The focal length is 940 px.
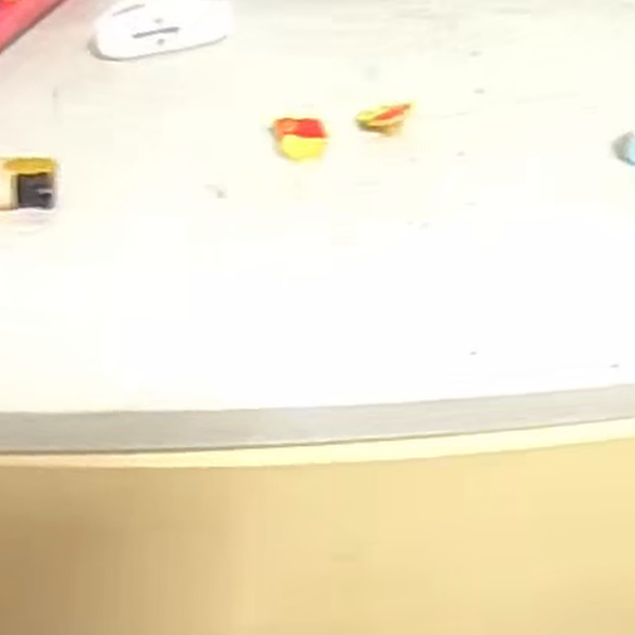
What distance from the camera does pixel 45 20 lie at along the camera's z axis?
0.462 meters

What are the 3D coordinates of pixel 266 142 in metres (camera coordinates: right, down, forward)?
(-0.021, -0.072, 0.398)

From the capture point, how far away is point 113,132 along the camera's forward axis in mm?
398

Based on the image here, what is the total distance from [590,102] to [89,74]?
223 millimetres

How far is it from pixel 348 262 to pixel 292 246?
23 mm

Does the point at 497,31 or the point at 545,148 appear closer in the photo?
the point at 545,148

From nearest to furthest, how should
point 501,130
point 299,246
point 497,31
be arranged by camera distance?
point 299,246 → point 501,130 → point 497,31

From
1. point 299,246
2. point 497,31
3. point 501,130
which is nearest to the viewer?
point 299,246

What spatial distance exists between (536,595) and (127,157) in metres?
0.338

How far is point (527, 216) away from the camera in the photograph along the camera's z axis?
38.6 cm

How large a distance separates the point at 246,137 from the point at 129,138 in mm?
48

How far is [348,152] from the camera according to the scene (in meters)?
0.399

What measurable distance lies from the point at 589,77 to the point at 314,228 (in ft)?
0.512

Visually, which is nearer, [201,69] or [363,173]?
[363,173]

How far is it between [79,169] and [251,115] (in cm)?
7.9

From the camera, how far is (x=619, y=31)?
1.569 feet

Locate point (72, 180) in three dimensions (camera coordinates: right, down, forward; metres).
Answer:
(-0.096, -0.053, 0.371)

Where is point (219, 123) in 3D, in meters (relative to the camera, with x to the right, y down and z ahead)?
(-0.041, -0.081, 0.405)

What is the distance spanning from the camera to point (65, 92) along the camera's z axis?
1.394 ft

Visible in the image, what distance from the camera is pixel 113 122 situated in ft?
1.326

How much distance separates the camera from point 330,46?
460 millimetres

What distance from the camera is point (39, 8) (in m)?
0.452

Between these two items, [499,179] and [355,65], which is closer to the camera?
[499,179]
